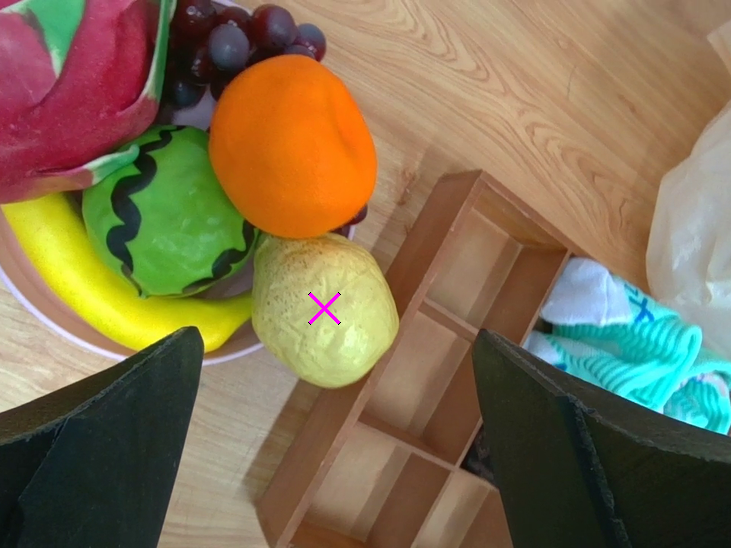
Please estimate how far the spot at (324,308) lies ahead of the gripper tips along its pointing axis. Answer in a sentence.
Looking down the gripper's axis, the fingertips are behind the spot at (324,308) by 2.0 inches.
